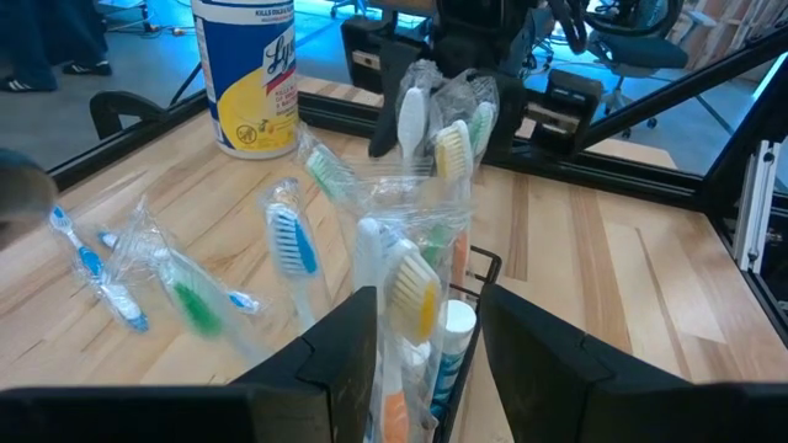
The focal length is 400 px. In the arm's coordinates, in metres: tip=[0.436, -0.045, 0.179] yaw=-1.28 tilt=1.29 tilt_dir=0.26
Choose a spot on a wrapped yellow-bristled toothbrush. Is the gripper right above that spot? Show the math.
Wrapped yellow-bristled toothbrush: at (416, 295)
Going straight down, the gripper lands at: (433, 294)
Gap right in the picture: about -0.004 m
Gap up in the picture: about -0.001 m
Picture right, in the arm's axes = (cos(yaw), sin(yaw)) = (cos(-1.28), sin(-1.28)) = (0.287, -0.958)
Picture up, in the arm's axes = (-sin(yaw), cos(yaw)) = (0.958, 0.287)
Move = gap right * picture right + gap up * picture up = -0.004 * (0.287, -0.958) + (-0.001) * (0.958, 0.287) = (-0.002, 0.004) m
Target = tip + move = (0.436, -0.045) + (-0.002, 0.004) = (0.434, -0.041) m
Distance to move = sqrt((-0.002)^2 + 0.004^2) = 0.004 m
Lined up (within 0.02 m)? 0.004 < 0.02, so yes
